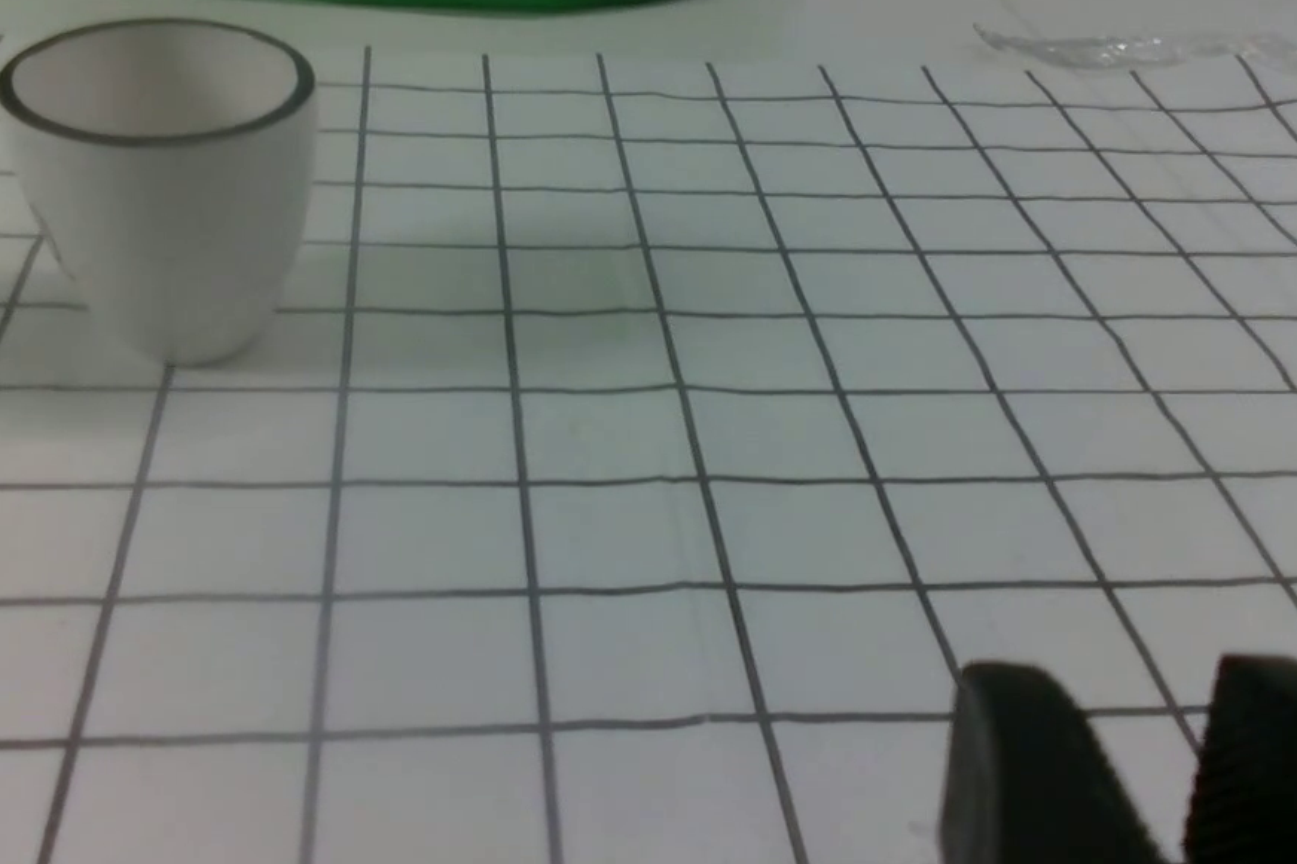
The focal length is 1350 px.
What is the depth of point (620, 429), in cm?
37.0
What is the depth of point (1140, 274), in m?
0.460
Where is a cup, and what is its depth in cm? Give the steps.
Position in the image: (162, 109)
Opposite edges: (156, 20), (156, 357)
Size in the image = 357 − 20 = 337 px
Real size ≈ 9.3 cm
Depth = focal length × real size / size in the image = 1350 × 9.3 / 337 = 37.3 cm
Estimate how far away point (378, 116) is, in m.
0.510
